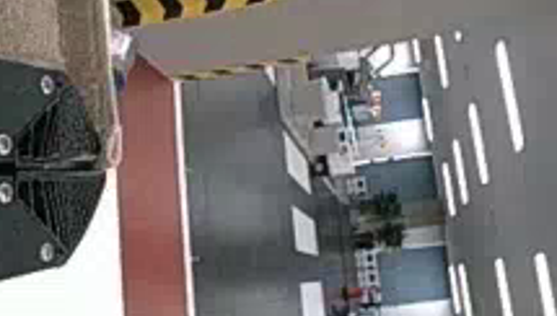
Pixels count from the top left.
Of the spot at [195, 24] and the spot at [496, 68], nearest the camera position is the spot at [195, 24].
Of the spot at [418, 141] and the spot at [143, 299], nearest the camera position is the spot at [143, 299].
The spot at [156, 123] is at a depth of 2.99 meters.
